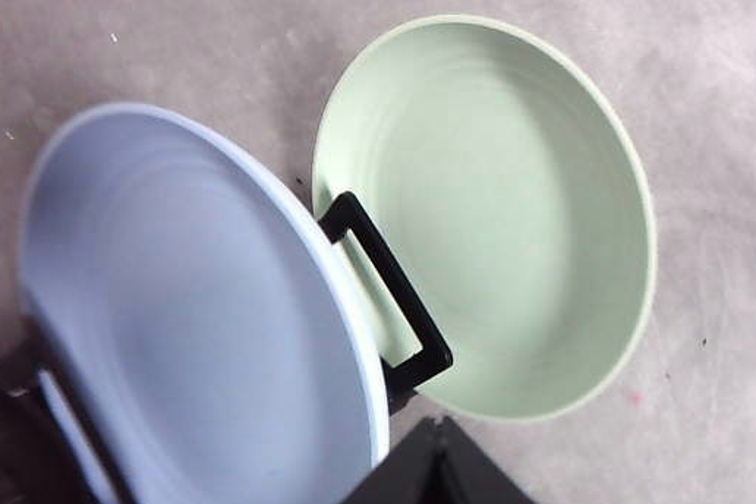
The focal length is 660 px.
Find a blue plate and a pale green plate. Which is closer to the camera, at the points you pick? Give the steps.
Blue plate: pixel (192, 346), depth ≈ 27.8 cm
Pale green plate: pixel (491, 216), depth ≈ 33.3 cm
Comparison: 27.8 < 33.3
Closer: blue plate
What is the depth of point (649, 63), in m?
0.610
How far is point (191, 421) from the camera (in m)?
0.288
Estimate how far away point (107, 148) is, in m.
0.255
